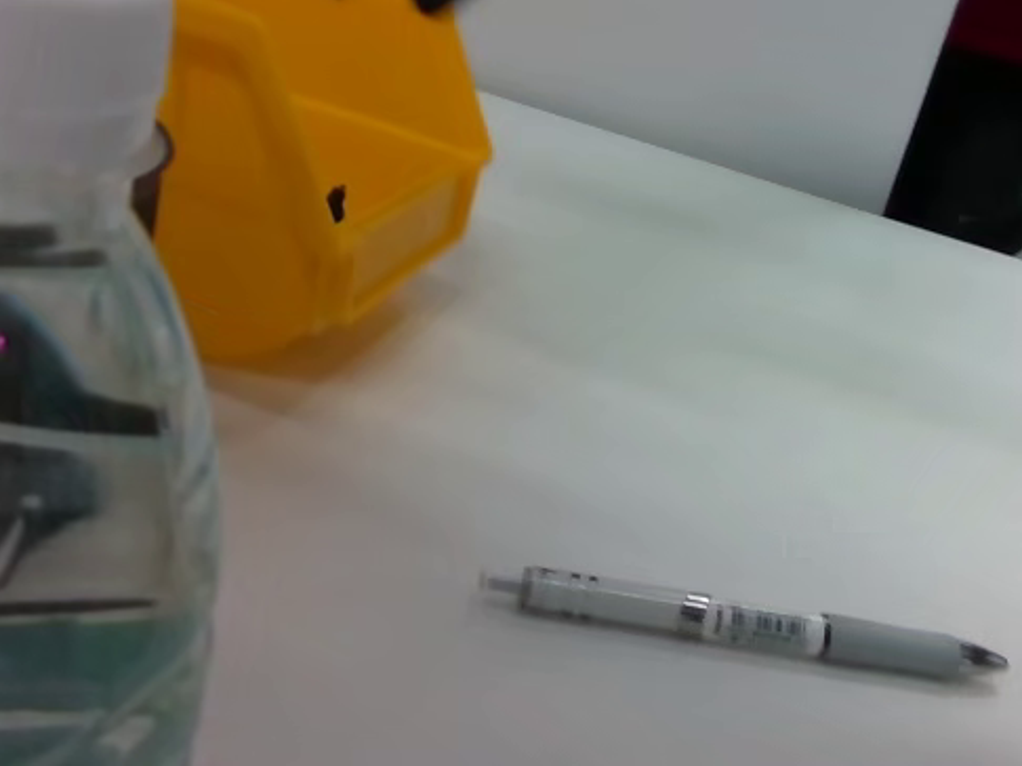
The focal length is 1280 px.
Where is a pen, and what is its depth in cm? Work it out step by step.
Pixel: (739, 619)
Edge pixels: (484, 583), (1007, 668)
Size in pixels = √((1007 - 484)² + (668 - 583)²) = 530 px
Physical size ≈ 14.9 cm
Depth = focal length · physical size / size in pixels = 1280 · 14.9 / 530 = 36.0 cm
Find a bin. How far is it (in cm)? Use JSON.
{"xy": [310, 177], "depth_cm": 37.9}
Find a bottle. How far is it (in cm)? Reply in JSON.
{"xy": [55, 390], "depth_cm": 13.4}
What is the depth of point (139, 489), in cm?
14.2
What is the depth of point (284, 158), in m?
0.38
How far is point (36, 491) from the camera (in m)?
0.13
